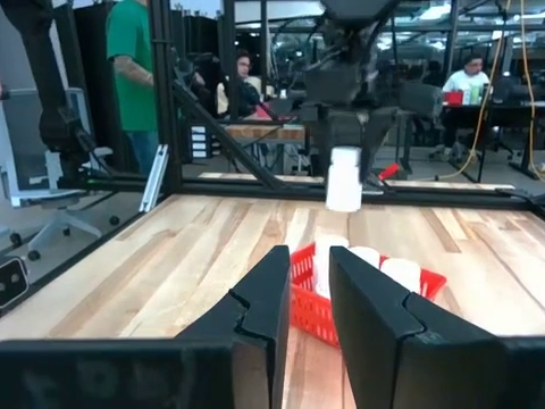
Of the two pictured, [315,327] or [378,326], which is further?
[315,327]

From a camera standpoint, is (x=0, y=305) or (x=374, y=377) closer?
(x=374, y=377)

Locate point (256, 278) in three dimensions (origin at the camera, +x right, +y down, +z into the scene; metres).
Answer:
(-0.004, 0.016, 0.082)

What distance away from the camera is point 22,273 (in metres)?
0.42

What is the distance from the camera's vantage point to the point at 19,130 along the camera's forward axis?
209.0 centimetres

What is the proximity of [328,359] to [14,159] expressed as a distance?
7.910ft

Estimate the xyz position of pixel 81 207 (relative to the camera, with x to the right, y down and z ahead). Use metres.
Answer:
(-1.387, 0.020, 2.709)

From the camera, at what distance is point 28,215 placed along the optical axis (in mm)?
2711

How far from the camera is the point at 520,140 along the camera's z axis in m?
3.52

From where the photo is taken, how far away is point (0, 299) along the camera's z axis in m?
0.39

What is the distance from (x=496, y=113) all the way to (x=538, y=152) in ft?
2.79

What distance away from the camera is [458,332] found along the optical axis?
0.06 meters

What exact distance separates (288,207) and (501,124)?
3515mm

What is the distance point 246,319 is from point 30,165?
99.88 inches

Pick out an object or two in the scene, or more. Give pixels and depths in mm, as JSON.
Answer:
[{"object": "narrow slit", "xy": [310, 298], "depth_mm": 344}, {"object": "table", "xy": [193, 250], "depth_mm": 550}]

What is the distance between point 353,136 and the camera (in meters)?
0.40

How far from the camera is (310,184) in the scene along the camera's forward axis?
2.656 feet

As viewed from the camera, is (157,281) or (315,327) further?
(157,281)
